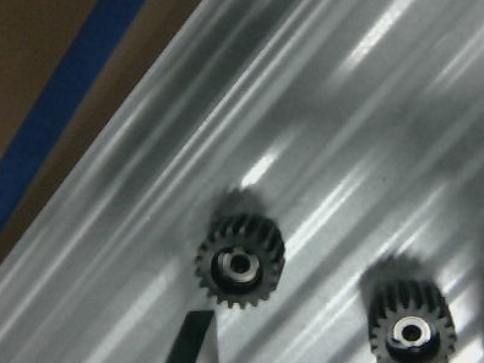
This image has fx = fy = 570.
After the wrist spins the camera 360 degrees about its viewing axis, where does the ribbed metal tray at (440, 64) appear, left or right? right
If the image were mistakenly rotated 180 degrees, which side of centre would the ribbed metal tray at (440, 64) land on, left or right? left
